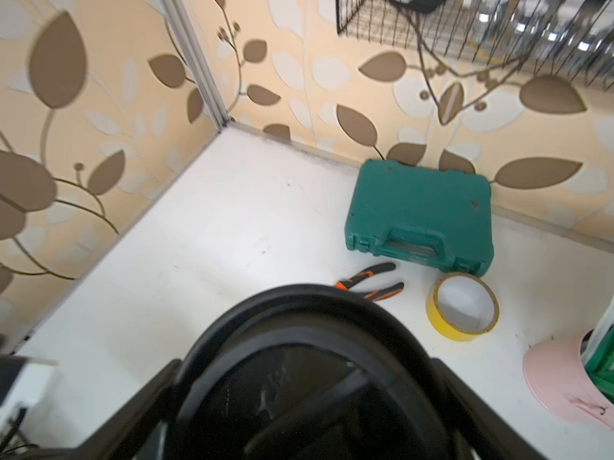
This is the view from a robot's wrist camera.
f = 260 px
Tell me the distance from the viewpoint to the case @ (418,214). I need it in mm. approximately 476 mm
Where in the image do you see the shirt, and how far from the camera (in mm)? not visible
